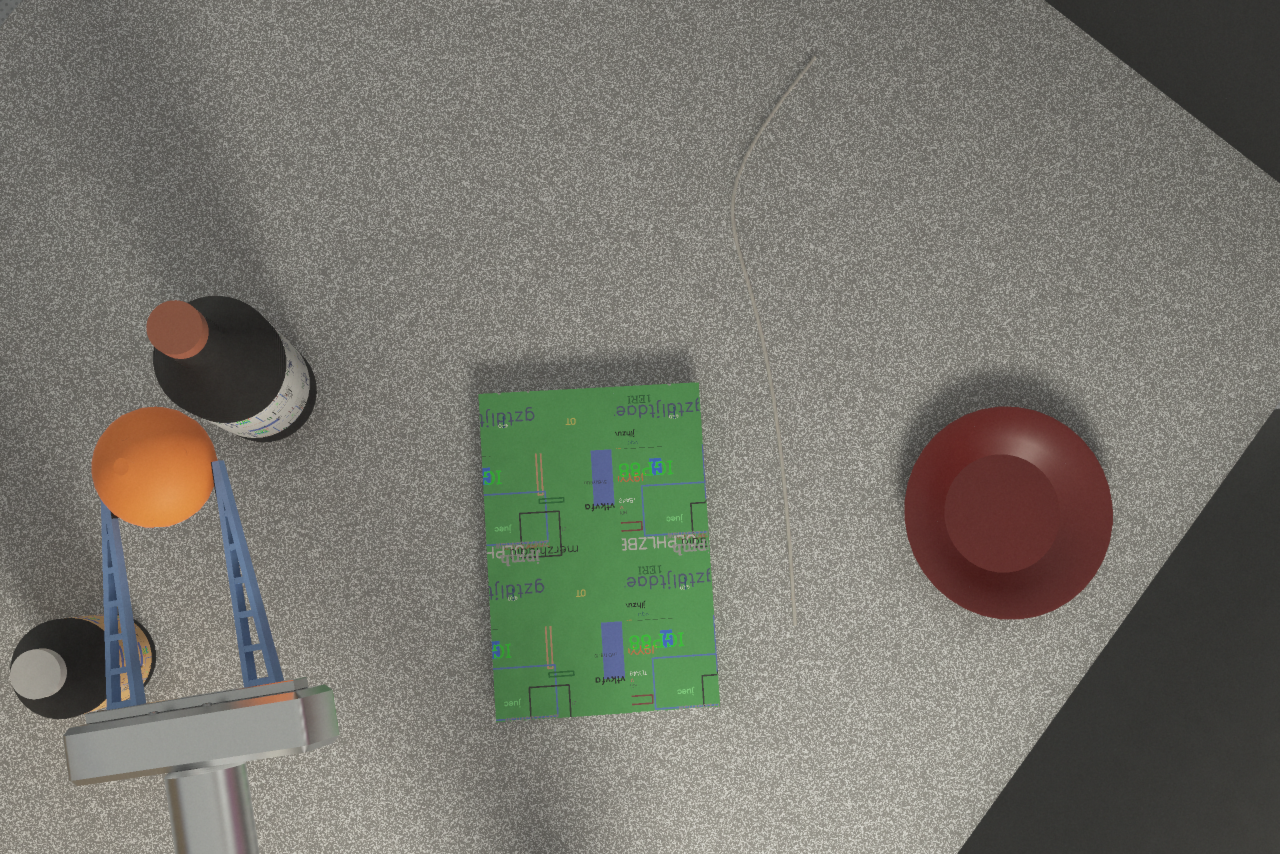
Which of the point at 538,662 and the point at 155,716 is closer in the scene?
the point at 155,716

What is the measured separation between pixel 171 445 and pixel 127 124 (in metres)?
0.418

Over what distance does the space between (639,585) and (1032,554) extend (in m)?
0.300

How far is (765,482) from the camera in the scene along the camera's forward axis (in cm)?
116.8

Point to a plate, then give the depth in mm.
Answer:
(1008, 513), 1176 mm

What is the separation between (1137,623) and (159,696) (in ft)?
3.169

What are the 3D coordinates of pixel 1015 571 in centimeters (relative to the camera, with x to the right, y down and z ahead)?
(28.3, 10.9, 117.2)

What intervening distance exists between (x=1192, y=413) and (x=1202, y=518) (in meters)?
0.462

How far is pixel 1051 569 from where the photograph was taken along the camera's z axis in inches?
46.04

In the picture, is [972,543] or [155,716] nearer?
[155,716]

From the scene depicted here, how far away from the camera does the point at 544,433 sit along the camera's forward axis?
1.141m

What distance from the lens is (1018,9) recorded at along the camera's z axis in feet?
3.996

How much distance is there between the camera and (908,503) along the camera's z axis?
1.155 m

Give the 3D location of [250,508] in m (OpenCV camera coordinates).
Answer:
(-0.285, 0.060, 1.138)

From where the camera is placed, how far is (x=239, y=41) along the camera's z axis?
116.9 cm

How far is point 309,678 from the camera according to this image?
44.47 inches

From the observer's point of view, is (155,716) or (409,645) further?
(409,645)

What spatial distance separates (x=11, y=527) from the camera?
1.123 metres
